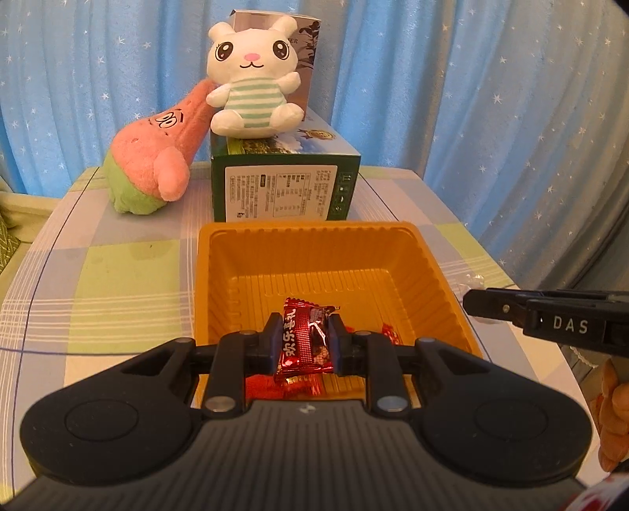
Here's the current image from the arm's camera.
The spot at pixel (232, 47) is 25 centimetres above the table.
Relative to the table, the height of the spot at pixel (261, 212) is 4 centimetres.
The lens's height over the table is 28 centimetres.
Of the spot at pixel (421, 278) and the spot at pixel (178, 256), the spot at pixel (421, 278) is higher.
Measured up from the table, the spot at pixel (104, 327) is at 0 centimetres.
